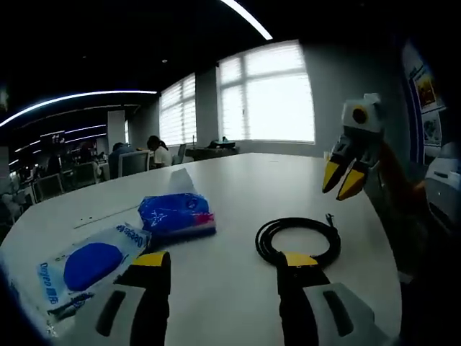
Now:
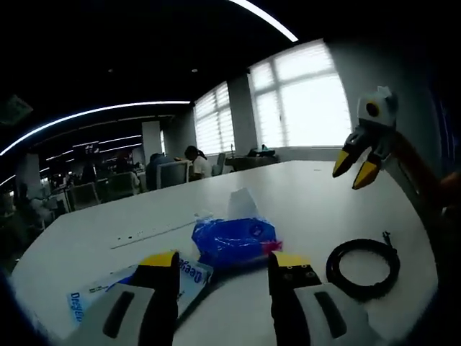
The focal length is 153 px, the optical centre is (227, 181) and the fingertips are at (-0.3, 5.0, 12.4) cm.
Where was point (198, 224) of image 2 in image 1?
[144, 199]
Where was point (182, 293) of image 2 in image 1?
[126, 256]
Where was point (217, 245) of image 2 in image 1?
[156, 214]
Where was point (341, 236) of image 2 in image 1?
[280, 215]
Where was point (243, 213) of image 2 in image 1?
[181, 190]
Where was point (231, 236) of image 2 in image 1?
[168, 208]
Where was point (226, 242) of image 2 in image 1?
[164, 212]
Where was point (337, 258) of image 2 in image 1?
[271, 233]
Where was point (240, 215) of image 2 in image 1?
[177, 191]
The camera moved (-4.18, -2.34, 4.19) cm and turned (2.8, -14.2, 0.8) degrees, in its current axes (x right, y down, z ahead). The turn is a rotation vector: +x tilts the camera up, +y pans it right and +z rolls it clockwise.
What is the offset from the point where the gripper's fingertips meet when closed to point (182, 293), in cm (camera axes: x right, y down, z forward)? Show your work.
In image 1: (126, 256)
Lens distortion: too large to triangulate
Depth by eye ≈ 15.0 cm
Right of the camera ≈ -5.7 cm
Down from the camera ≈ 14.1 cm
Offset = (right, down, depth) - fingertips = (-5.7, 14.1, 15.0) - (-0.3, 5.0, 12.4) = (-5.4, 9.1, 2.6) cm
Would closing now pinch that exact spot? no
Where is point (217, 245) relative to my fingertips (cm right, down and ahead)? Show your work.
In image 1: (156, 214)
Lens distortion: small
Corrected for the turn = (156, 214) rotated by (-2.8, 14.2, -0.8) degrees = (198, 220)
Disparity in y = 220 - 245 = -25 px
Pixels from centre = 220 - 181 = 39 px
Depth = (focal length * move down - pixels from centre * move ahead) / disparity = (153 * (-2.34) - 39 * 4.19) / (-25) = (-358.02 - 163.41) / (-25) = -521.43 / (-25) = 20.9 cm
Right of the camera ≈ -1.5 cm
Down from the camera ≈ 9.2 cm
Offset = (right, down, depth) - fingertips = (-1.5, 9.2, 20.9) - (-0.3, 5.0, 12.4) = (-1.2, 4.2, 8.5) cm
Would closing now pinch that exact spot? no
